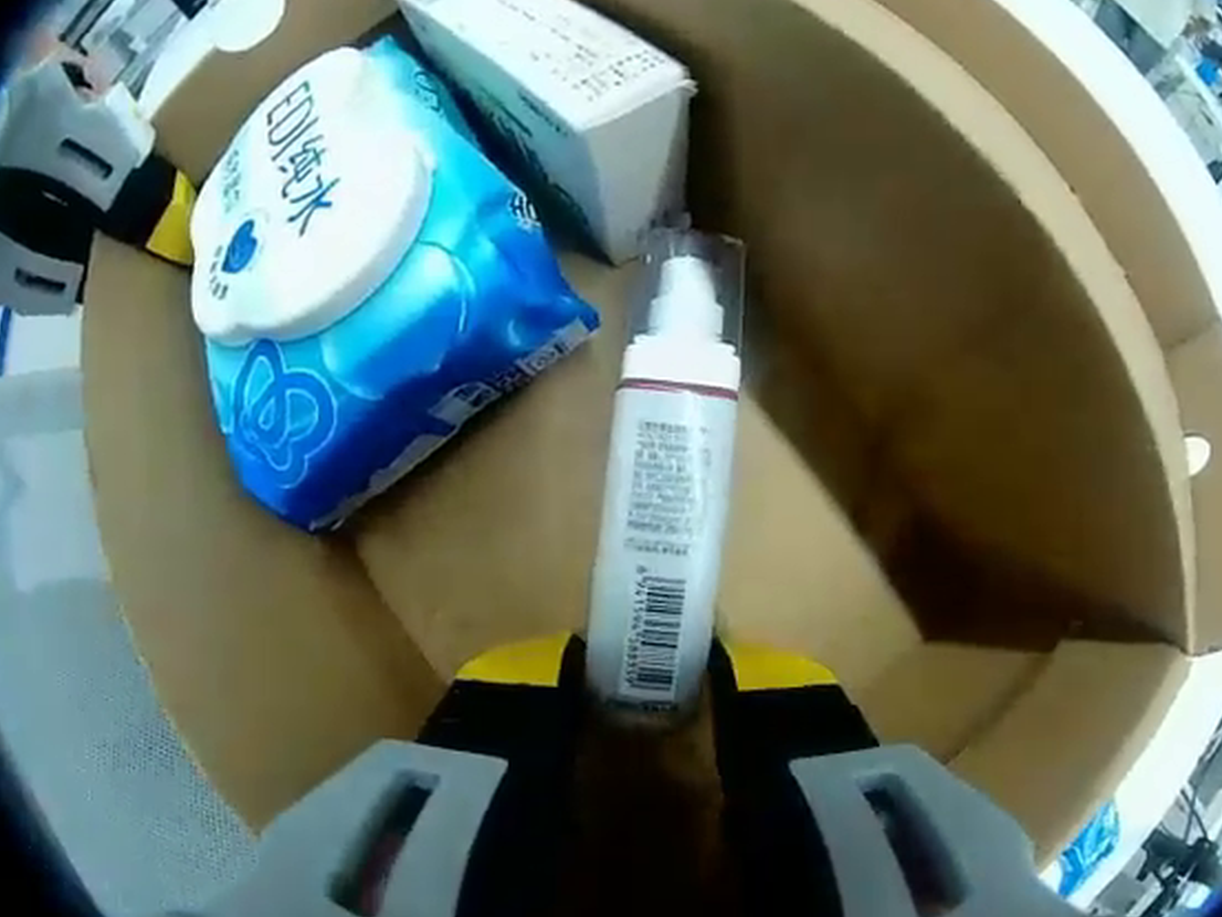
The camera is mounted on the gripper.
Would the white pump bottle make it through a 0.013m-wide passage?
=> No.
Is it the white pump bottle or the wet wipes pack that's farther from the camera? Tell me briefly.
=> That would be the white pump bottle.
How much distance lies between the box at [953, 334] and the white pump bottle at [666, 491], point to point? Roughly is fine. Tell me briefly.
=> Best guess: 0.06m.
